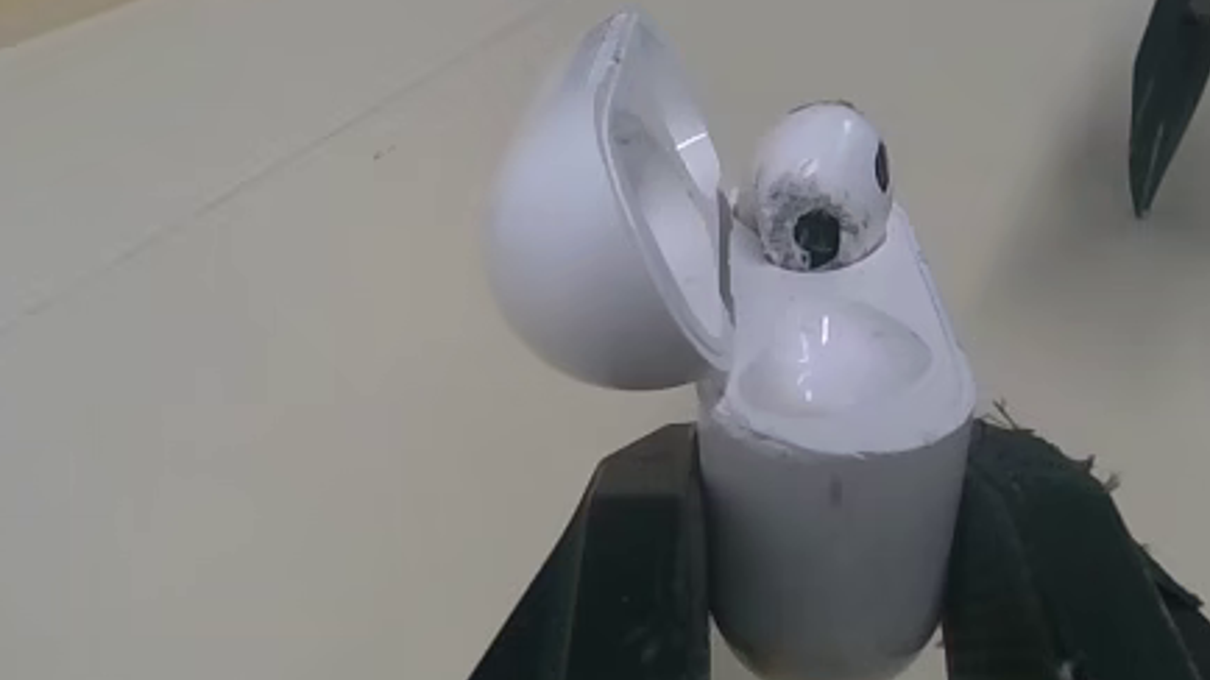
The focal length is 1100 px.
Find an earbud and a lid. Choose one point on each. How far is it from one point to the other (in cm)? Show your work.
Earbud: at (821, 193), depth ≈ 8.3 cm
Lid: at (609, 274), depth ≈ 7.4 cm
Gap in the image plane ≈ 1.7 cm
Depth gap = 8.3 - 7.4 = 0.9 cm
Straight-line distance = √(gap in the image plane² + depth gap²) = √(1.7² + 0.9²) = 1.9 cm
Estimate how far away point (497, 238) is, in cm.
7.6
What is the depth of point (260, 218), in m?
0.31
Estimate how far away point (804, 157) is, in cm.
8.3
